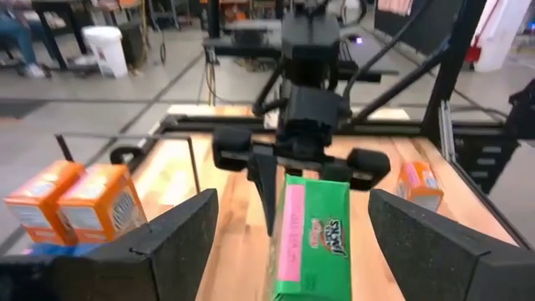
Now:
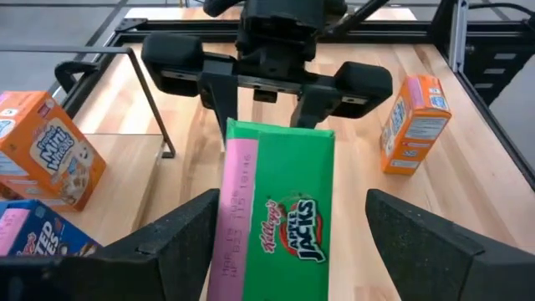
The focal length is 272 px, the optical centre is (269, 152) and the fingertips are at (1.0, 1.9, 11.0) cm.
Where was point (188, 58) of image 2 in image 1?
[244, 144]
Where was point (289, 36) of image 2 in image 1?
[314, 131]
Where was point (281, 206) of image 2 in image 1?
[320, 222]
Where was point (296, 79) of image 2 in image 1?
[319, 159]
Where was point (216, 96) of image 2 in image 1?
[262, 170]
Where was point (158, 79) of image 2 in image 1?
[218, 159]
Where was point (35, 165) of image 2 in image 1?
[109, 223]
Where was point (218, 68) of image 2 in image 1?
[263, 151]
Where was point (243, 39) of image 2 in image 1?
[282, 133]
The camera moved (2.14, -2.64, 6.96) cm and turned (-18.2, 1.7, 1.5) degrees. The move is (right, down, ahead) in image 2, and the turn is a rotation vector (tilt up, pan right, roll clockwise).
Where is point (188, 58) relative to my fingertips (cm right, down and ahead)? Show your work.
Match in image 1: (244, 144)
Lens distortion: small
With the camera's turn undone = (244, 144) rotated by (18.2, -1.7, -1.5) degrees = (233, 54)
Shift in x = 233 − 188 = 45 px
Pixels from centre = 233 − 269 = -36 px
Depth = (focal length × move right − pixels from centre × move ahead) ÷ shift = (272 × 2.14 − (-36) × 6.96) ÷ 45 = (582.08 − (-250.56)) ÷ 45 = 832.64 ÷ 45 = 18.5 cm
Right of the camera = (x − centre x) × depth ÷ focal length = (188 − 269) × 18.5 ÷ 272 = -5.5 cm
Down from the camera = (y − centre y) × depth ÷ focal length = (58 − 152) × 18.5 ÷ 272 = -6.4 cm
From the fingertips = (right, down, depth) − fingertips = (-5.5, -6.4, 18.5) − (1.0, 1.9, 11.0) = (-6.5, -8.3, 7.5) cm
Is that point where the fingertips would close? no
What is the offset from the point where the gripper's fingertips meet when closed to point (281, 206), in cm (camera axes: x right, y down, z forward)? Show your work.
Match in image 1: (320, 222)
Lens distortion: small
With the camera's turn undone = (320, 222) rotated by (18.2, -1.7, -1.5) degrees = (311, 133)
Shift in y = 133 − 206 = -73 px
Pixels from centre = 133 − 152 = -19 px
Depth = (focal length × move down − pixels from centre × move ahead) ÷ shift = (272 × (-2.64) − (-19) × 6.96) ÷ (-73) = (-718.08 − (-132.24)) ÷ (-73) = -585.84 ÷ (-73) = 8.0 cm
Right of the camera = (x − centre x) × depth ÷ focal length = (281 − 269) × 8.0 ÷ 272 = 0.4 cm
Down from the camera = (y − centre y) × depth ÷ focal length = (206 − 152) × 8.0 ÷ 272 = 1.6 cm
From the fingertips = (right, down, depth) − fingertips = (0.4, 1.6, 8.0) − (1.0, 1.9, 11.0) = (-0.6, -0.3, -3.0) cm
Is that point where the fingertips would close? maybe
